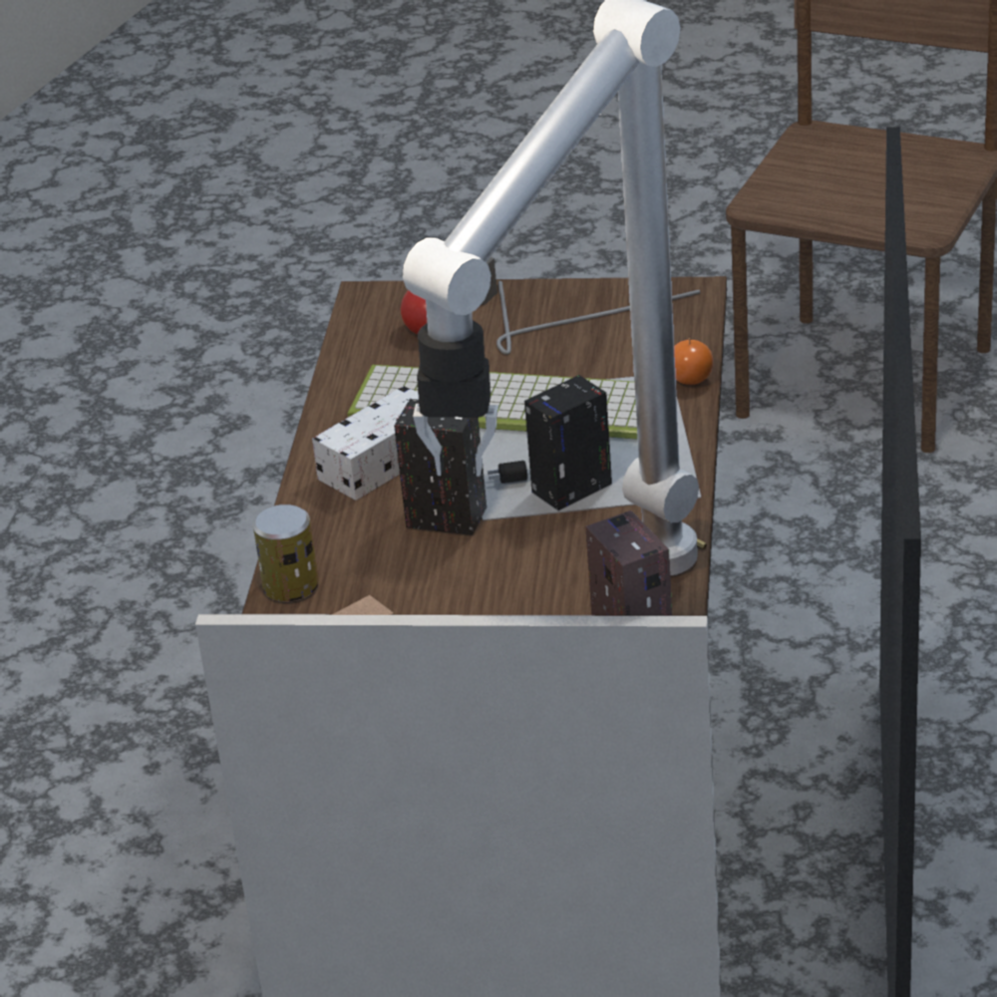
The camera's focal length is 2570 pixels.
Measured from the camera, the charger near (509, 472) is 3.5 metres away.
The vector from the charger near (509, 472) to the box near (627, 568) has a length of 0.5 metres.
The point at (644, 502) and the can near (285, 553) sit about 0.5 metres from each other.
The box near (627, 568) is at a depth of 3.1 metres.
The depth of the point at (253, 109) is 6.4 metres.
The depth of the can near (285, 553) is 3.3 metres.
